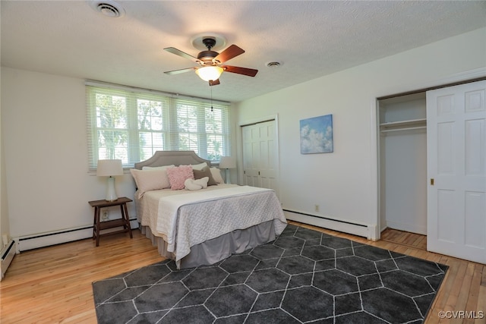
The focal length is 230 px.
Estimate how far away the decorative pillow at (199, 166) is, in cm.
451.0
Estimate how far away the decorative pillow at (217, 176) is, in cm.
446.5
